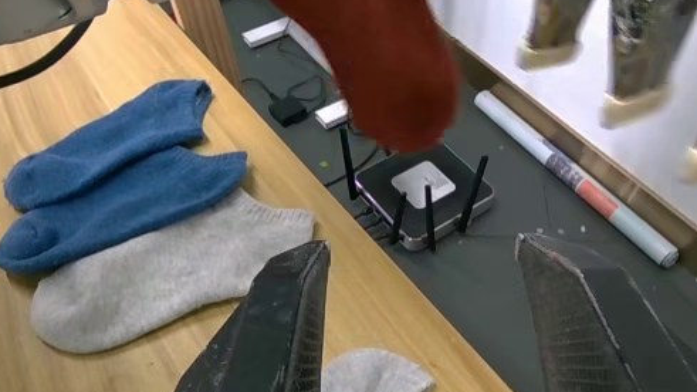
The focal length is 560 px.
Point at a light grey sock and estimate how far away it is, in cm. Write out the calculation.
Location: (110, 297)
Edges: (35, 333), (308, 212)
Size in the image = sqrt((308 - 35)^2 + (333 - 212)^2) = 299 px
Physical size: about 19.0 cm
Depth = focal length * physical size / size in the image = 560 * 19.0 / 299 = 35.6 cm
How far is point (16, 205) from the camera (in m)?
0.416
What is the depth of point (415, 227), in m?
1.151
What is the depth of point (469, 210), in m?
1.133
